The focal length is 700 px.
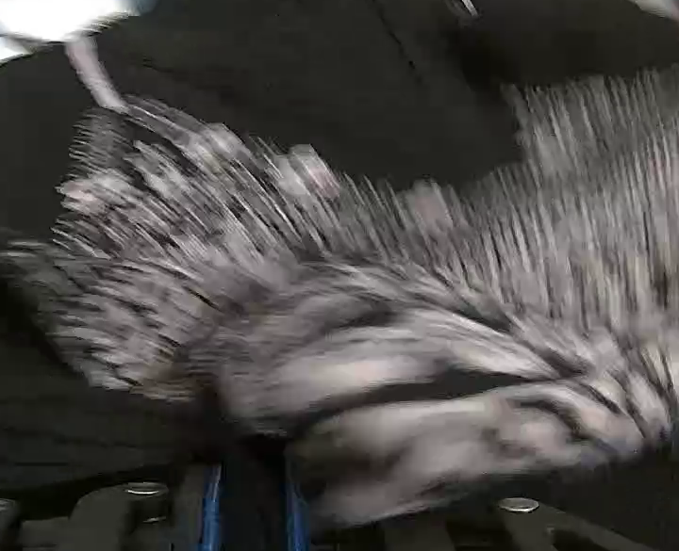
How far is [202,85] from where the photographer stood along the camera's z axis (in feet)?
1.117

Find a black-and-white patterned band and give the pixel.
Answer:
[438,252]

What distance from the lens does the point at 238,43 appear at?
14.52 inches

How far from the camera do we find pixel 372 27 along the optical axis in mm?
390

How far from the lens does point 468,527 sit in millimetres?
93

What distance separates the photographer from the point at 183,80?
1.116ft

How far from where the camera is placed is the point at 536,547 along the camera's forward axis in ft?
0.273
